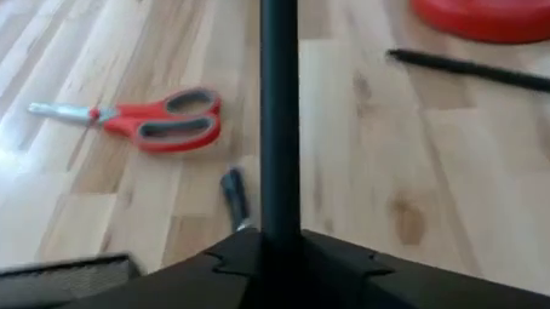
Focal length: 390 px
What distance is the spot at (514,28) from the camera at in cm? A rough figure will do. Just the number. Answer: 36
Give me the depth of the spot at (483,127). In cm, please. A rough figure will do. Just the number. Answer: 30
At what distance from the camera does the spot at (305,153) appear in cm? A rough figure will do. Just the number. Answer: 30
I need to know which of the spot at (324,244) and the spot at (101,30) is farther from the camera. Answer: spot at (101,30)
Nearer to camera: the spot at (322,125), or the spot at (344,32)? Answer: spot at (322,125)
What's the length of the vector from the spot at (324,244) to the spot at (305,153) in cm? A rough figure will do. Just the number. Answer: 21
Next, the distance between the spot at (514,28) and the spot at (322,125). In cm, please. A rough figure will do. Just the number. Answer: 19
